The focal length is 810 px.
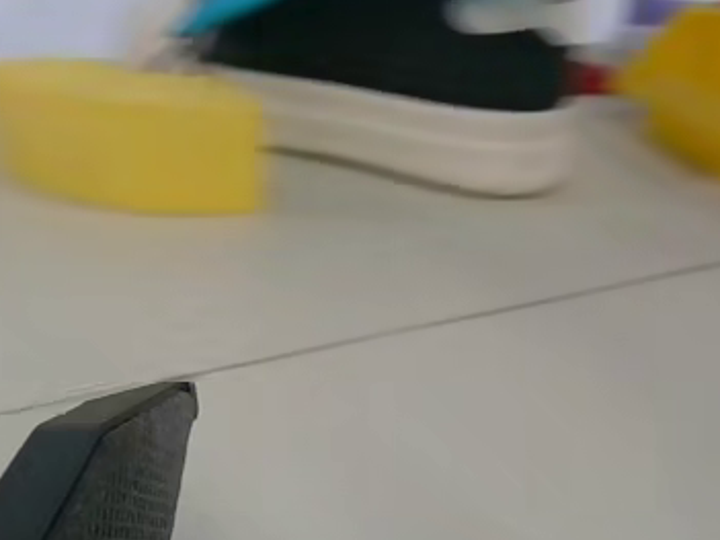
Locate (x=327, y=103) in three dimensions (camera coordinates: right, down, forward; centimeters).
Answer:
(-1.6, -8.3, 41.9)

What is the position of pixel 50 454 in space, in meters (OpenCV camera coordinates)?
(-0.028, 0.017, 0.072)

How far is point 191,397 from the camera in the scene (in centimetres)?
10.2

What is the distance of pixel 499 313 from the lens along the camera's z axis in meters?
0.300

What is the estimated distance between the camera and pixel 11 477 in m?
0.070

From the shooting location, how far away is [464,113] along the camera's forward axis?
1.297 feet

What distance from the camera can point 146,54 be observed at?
44.0 centimetres

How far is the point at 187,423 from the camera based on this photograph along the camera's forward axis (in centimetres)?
10.1

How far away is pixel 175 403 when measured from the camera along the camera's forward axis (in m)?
0.096

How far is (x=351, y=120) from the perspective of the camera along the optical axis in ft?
1.367

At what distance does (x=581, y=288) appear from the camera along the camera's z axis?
32.7cm
